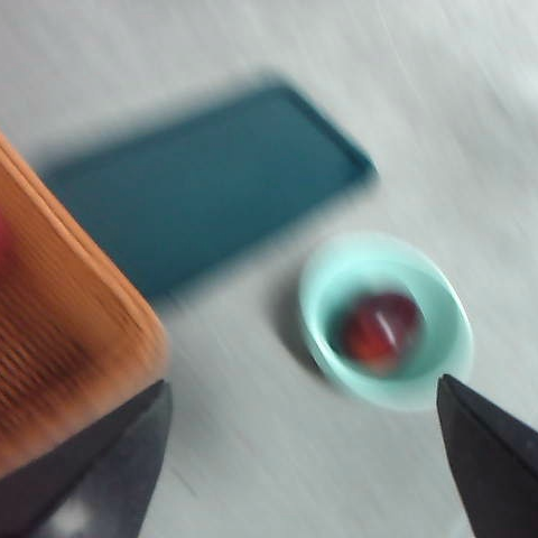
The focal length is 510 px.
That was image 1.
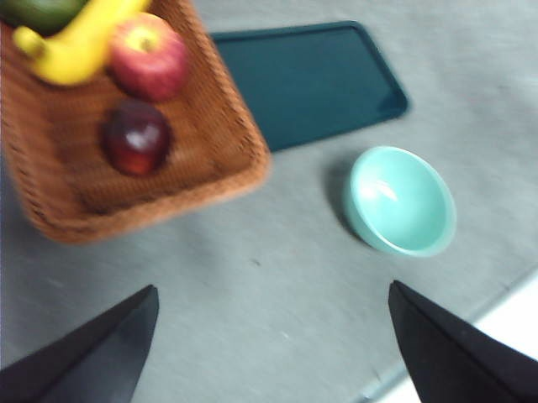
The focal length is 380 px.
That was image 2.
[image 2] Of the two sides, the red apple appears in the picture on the left.
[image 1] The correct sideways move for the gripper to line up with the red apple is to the right.
